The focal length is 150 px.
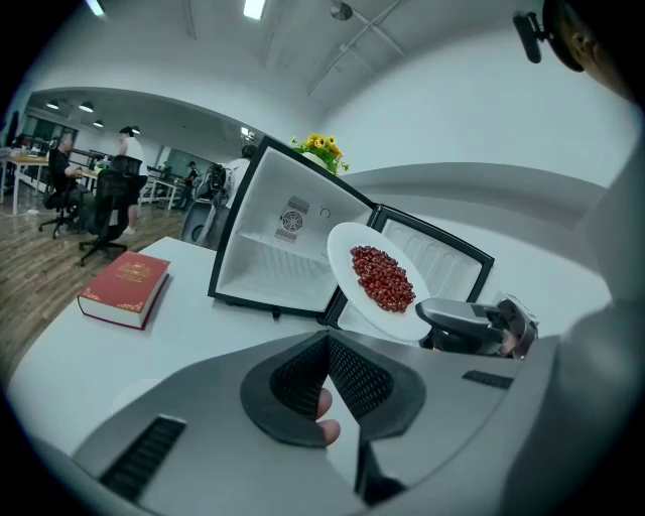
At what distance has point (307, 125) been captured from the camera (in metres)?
2.042

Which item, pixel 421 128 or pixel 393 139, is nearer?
pixel 421 128

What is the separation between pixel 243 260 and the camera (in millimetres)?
562

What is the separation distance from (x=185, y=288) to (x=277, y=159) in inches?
19.19

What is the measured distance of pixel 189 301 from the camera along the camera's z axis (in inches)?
13.95

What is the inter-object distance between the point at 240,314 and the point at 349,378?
0.451 meters

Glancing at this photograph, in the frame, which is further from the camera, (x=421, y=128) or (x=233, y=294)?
(x=421, y=128)

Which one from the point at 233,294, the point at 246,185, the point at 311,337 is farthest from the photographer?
the point at 233,294

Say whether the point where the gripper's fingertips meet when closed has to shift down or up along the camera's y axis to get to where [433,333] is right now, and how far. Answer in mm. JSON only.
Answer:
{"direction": "down", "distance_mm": 34}

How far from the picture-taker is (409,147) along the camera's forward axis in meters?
0.545

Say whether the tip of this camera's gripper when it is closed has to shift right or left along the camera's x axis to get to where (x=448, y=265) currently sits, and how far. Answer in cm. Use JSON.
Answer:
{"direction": "right", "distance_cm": 37.9}

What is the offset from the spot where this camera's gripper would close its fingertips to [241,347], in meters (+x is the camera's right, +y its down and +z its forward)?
(-0.213, 0.173, 0.209)

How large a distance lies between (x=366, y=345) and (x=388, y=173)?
81.9 centimetres

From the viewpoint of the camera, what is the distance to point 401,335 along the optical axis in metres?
0.116

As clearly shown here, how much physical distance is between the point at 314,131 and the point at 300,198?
2.403 metres

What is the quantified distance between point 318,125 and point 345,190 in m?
2.622

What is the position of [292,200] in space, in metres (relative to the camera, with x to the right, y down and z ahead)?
(-0.125, -0.228, 0.586)

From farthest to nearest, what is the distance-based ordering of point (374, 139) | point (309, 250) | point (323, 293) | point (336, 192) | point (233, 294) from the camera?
1. point (374, 139)
2. point (309, 250)
3. point (323, 293)
4. point (336, 192)
5. point (233, 294)

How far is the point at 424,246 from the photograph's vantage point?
1.391ft

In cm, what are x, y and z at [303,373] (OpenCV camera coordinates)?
(-1.2, 6.9, 7.7)

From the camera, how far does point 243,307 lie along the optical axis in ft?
1.498

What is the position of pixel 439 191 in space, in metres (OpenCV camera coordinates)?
(0.510, -0.285, 0.546)

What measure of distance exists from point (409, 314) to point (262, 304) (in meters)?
0.431

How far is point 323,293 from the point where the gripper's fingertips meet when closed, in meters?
0.489

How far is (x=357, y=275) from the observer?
15.0cm

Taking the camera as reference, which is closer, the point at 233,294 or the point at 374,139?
the point at 233,294

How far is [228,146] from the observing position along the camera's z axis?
3.201 metres
